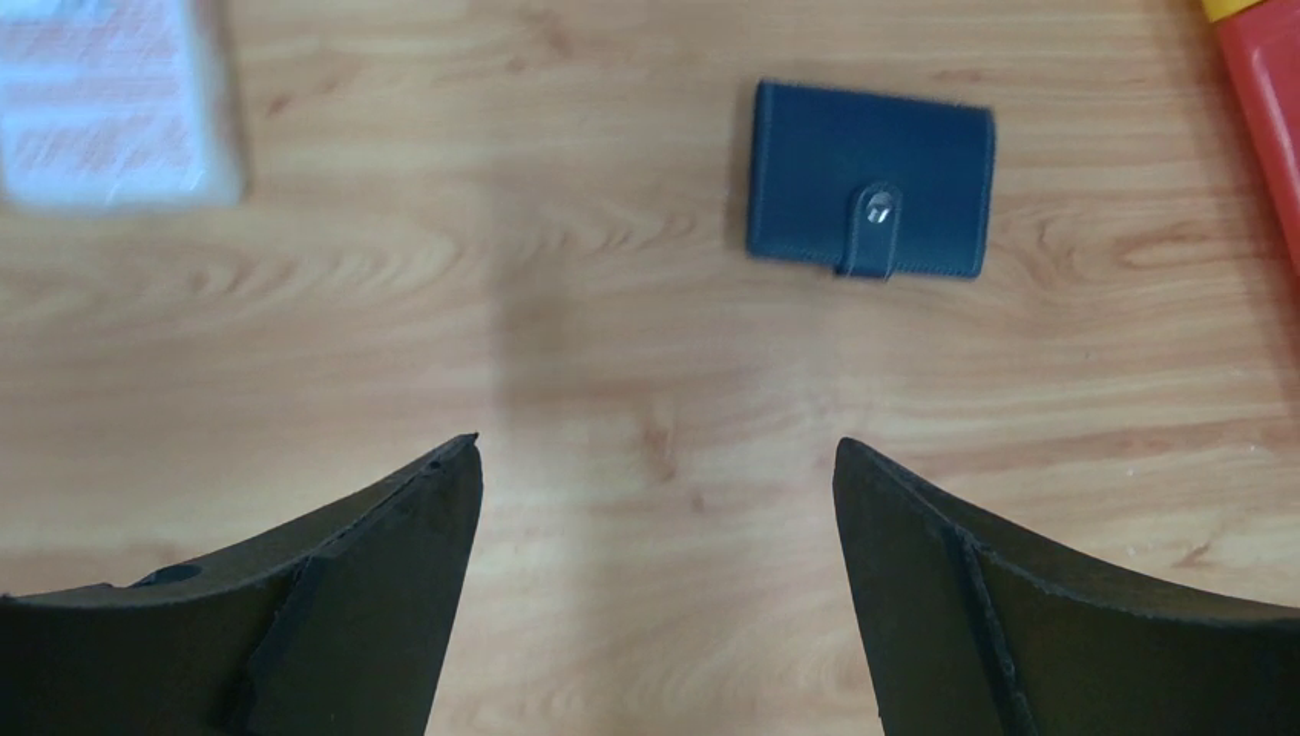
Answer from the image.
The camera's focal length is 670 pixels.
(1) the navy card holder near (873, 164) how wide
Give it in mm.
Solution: Something like 105 mm.
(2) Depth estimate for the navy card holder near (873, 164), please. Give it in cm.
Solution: It's 27.7 cm away.
